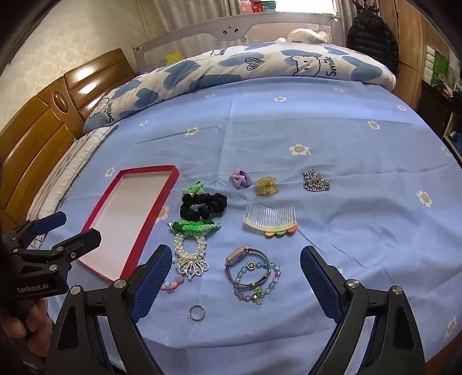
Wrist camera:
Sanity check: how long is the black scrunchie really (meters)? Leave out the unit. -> 0.084
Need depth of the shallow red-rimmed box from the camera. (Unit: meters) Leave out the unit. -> 0.359
